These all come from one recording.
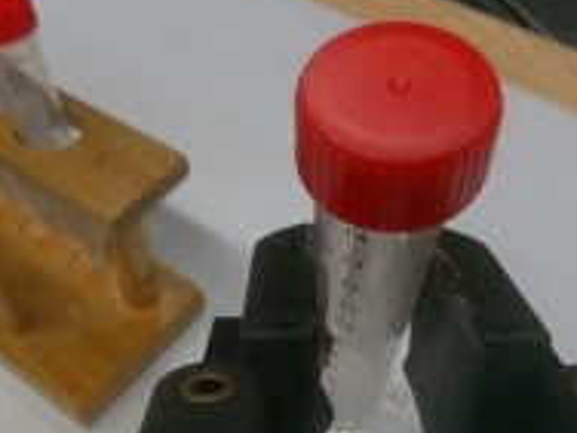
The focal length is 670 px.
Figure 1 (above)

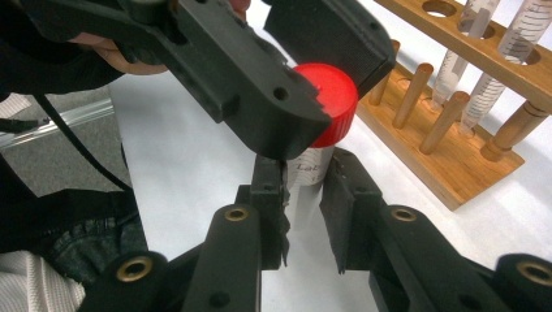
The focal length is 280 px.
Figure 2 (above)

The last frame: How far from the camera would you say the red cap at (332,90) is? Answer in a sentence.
The red cap at (332,90) sits about 68 millimetres away.
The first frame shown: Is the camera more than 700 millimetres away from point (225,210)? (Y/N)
N.
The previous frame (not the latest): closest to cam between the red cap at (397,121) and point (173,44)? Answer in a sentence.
The closer one is the red cap at (397,121).
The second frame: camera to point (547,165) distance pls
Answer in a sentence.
I'd say 221 millimetres.
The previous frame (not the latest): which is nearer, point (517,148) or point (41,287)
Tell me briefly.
Point (41,287).
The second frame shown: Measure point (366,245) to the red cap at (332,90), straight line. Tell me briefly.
approx 43 millimetres
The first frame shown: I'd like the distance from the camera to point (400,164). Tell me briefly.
Somewhere near 63 millimetres.
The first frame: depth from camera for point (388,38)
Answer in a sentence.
That's 70 millimetres.
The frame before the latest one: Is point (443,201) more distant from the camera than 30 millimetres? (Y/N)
Y.
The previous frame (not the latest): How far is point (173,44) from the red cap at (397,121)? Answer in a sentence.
I'd say 370 millimetres.
